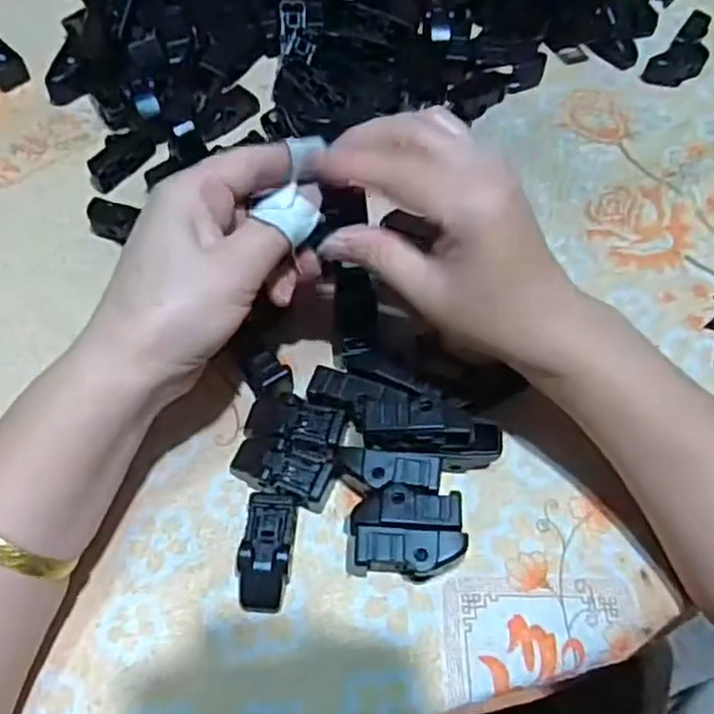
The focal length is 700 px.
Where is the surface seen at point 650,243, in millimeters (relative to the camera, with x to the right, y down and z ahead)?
(174, -67, 415)

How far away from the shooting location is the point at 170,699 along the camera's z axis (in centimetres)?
28.1

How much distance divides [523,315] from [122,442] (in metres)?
0.165

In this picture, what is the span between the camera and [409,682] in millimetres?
286

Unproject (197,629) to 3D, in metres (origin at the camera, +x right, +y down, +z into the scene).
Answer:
(-0.069, 0.118, 0.298)

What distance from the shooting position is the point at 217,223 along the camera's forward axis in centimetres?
27.7

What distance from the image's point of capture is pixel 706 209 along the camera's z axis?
16.90 inches

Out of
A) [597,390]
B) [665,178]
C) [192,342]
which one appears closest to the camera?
[192,342]

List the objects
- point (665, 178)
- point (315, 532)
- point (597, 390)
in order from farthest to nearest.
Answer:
point (665, 178)
point (315, 532)
point (597, 390)

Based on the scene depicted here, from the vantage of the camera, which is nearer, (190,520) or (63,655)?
(63,655)

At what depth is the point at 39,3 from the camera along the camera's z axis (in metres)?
0.546

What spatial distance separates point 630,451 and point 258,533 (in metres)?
0.164

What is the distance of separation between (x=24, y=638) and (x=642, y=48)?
0.544m

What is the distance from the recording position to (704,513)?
29.1cm

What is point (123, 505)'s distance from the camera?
1.081 feet

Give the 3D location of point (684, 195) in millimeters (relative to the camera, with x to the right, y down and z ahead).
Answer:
(203, -100, 434)

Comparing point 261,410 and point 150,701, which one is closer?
point 150,701

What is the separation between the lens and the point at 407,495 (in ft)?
1.008

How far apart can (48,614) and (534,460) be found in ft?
0.743

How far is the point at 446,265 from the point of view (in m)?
0.277

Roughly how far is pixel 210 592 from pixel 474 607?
116 millimetres

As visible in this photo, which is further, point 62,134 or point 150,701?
point 62,134

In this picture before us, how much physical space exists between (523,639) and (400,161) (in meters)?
0.206
